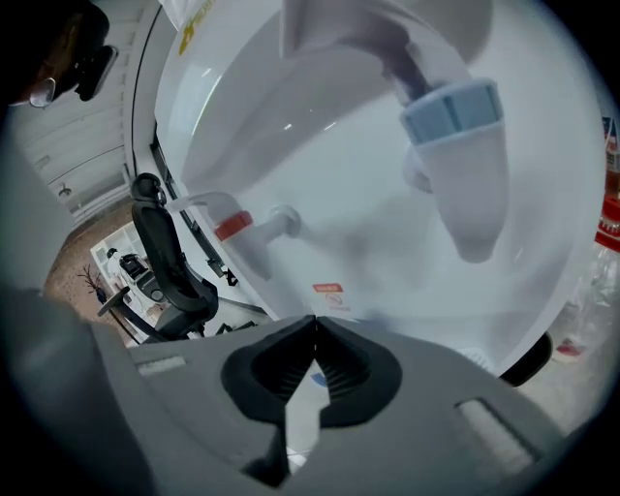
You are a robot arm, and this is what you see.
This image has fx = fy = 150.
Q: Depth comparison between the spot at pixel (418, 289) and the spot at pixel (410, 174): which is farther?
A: The spot at pixel (418, 289).
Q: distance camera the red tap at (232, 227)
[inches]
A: ~3.0 inches.
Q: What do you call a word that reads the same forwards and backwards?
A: It is called a palindrome.
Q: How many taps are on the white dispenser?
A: There are two taps on the dispenser.
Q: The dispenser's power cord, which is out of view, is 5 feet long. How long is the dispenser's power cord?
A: The power cord is 5 feet long.
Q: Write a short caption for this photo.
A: A gripper in front of a water dispenser
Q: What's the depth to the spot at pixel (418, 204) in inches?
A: ~2.6 inches.
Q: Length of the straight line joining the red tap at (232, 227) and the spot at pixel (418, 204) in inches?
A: ~4.0 inches.
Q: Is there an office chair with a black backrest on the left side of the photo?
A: Yes, there is.
